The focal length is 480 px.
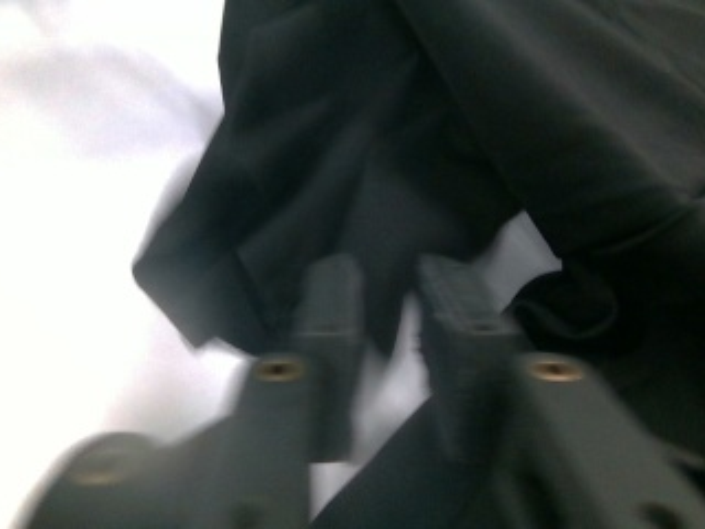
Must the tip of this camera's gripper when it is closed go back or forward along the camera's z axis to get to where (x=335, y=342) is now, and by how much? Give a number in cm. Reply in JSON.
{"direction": "back", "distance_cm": 3.9}

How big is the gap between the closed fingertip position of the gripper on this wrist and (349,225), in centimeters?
3.1

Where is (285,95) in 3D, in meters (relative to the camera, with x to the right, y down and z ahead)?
(-0.022, -0.056, 0.157)

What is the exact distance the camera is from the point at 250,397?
0.211ft

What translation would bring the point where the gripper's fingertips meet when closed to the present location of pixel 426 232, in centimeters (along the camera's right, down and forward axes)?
(1.4, -1.6, 2.5)

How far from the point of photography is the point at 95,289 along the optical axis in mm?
156

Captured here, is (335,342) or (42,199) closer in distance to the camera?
(335,342)

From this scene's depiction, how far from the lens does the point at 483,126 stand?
138 mm

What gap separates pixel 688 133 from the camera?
0.184m

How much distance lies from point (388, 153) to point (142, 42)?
6.12 inches

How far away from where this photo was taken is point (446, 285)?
0.294 ft

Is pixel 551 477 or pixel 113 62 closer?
pixel 551 477

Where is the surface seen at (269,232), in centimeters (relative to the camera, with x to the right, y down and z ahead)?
(-2.4, -0.9, 13.7)

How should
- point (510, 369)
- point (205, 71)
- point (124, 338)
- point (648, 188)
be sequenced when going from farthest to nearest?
point (205, 71)
point (124, 338)
point (648, 188)
point (510, 369)

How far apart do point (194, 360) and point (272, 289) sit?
1.32 inches

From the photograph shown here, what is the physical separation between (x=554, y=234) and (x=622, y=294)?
0.92 inches

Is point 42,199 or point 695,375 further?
point 42,199

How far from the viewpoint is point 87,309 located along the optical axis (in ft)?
0.500

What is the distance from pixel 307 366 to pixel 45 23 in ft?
0.844

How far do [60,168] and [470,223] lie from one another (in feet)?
0.514

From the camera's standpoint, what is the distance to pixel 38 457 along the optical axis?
128 mm

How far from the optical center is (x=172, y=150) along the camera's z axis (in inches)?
7.54

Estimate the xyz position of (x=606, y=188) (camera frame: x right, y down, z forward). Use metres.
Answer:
(0.063, -0.019, 0.120)

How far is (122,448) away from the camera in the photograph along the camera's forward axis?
0.054 m

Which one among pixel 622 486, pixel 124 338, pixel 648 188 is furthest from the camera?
pixel 124 338

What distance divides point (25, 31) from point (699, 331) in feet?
0.986

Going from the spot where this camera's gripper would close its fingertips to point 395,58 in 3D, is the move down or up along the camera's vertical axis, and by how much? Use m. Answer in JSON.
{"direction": "up", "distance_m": 0.076}
